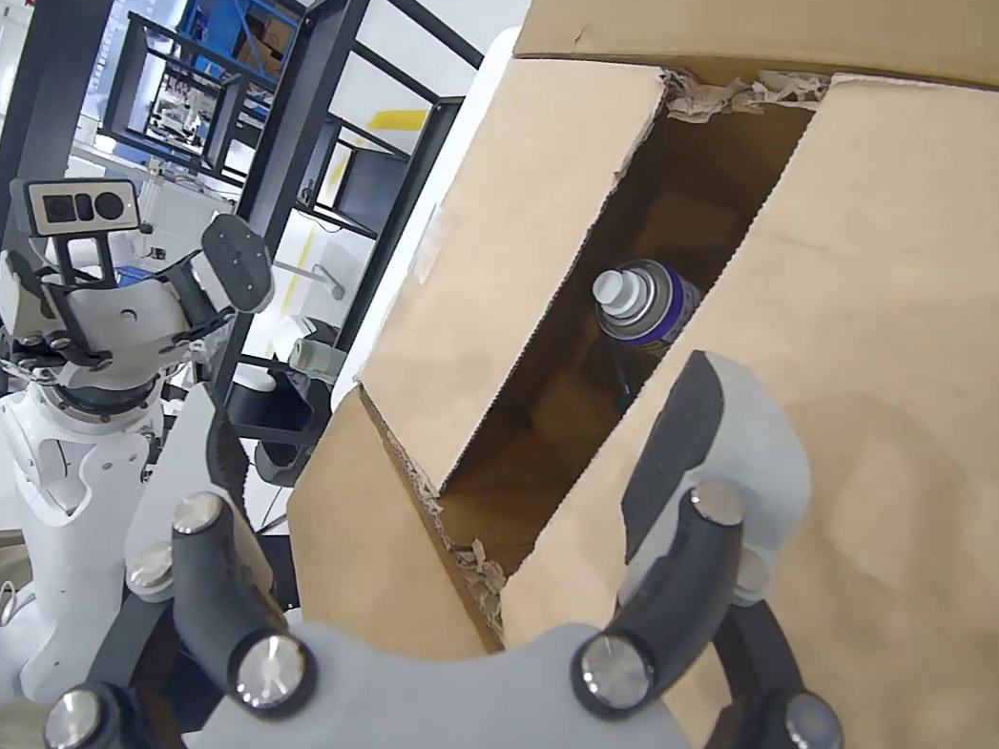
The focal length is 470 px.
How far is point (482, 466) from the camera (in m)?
0.30
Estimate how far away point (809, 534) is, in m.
0.12
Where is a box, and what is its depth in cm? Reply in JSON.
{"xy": [884, 243], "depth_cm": 11.7}
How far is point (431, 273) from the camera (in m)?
0.29
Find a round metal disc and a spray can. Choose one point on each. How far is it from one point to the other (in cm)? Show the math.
Round metal disc: pixel (616, 674), depth ≈ 5.6 cm
Spray can: pixel (646, 303), depth ≈ 22.4 cm
Difference in the image plane ≈ 8.4 cm
Depth difference = 22.4 − 5.6 = 16.8 cm
Total distance = √(difference in the image plane² + depth difference²) = √(8.4² + 16.8²) = 18.8 cm
